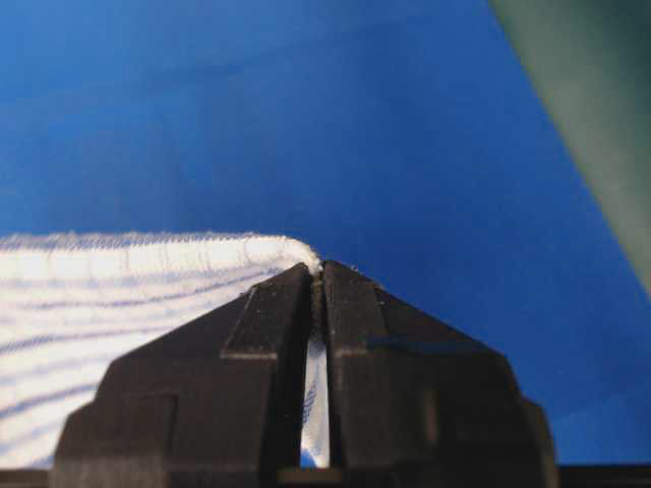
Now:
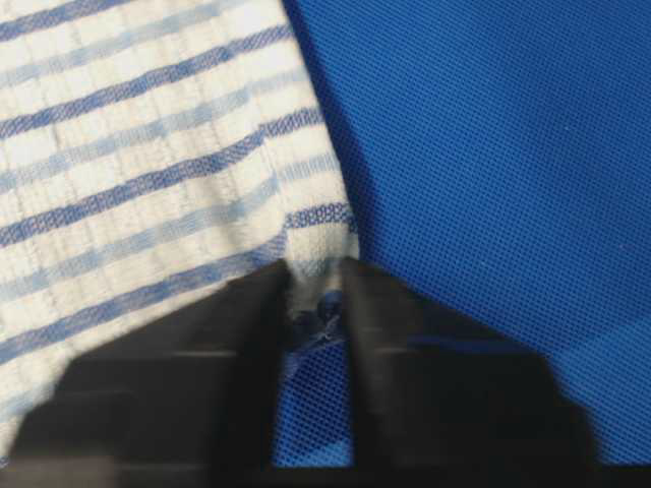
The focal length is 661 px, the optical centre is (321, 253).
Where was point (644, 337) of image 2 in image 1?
[579, 421]
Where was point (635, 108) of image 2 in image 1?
[569, 296]
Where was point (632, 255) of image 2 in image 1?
[570, 377]
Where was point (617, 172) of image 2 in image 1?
[560, 331]
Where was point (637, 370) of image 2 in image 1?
[575, 440]
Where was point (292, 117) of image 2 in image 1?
hidden
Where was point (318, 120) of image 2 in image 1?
hidden
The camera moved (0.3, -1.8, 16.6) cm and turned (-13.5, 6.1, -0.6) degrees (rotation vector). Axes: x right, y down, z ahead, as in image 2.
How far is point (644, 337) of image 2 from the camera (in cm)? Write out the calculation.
Same point in image 1: (579, 421)
Lens distortion: small
Corrected for the turn = (579, 421) rotated by (13.5, -6.1, 0.6) degrees = (493, 261)
Parallax in x = 493 - 644 = -151 px
Pixels from centre = 493 - 321 = 172 px
Depth = (focal length * move right - pixels from centre * move ahead) / parallax = (661 * 0.3 - 172 * 16.6) / (-151) = (198.3 - 2855.2) / (-151) = -2656.9 / (-151) = 17.6 cm
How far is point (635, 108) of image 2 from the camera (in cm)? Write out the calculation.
Same point in image 1: (569, 296)
Lens distortion: small
Corrected for the turn = (569, 296) rotated by (13.5, -6.1, 0.6) degrees = (494, 142)
Parallax in x = 494 - 635 = -141 px
Pixels from centre = 494 - 321 = 173 px
Depth = (focal length * move right - pixels from centre * move ahead) / parallax = (661 * 0.3 - 173 * 16.6) / (-141) = (198.3 - 2871.8) / (-141) = -2673.5 / (-141) = 19.0 cm
